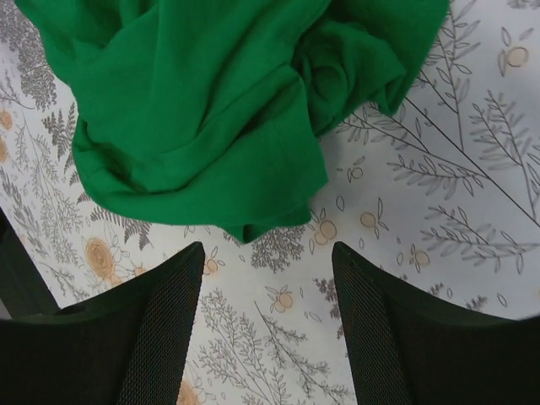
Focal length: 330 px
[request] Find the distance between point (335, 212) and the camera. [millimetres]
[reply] Approximately 189 mm.
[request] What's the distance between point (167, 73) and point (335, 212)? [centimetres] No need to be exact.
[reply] Approximately 11 cm.
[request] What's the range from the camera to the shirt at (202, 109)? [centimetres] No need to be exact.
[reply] Approximately 14 cm.
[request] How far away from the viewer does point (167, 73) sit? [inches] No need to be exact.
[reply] Approximately 5 in.
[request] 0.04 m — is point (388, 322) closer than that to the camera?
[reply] No.
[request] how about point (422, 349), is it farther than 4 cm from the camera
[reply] Yes.
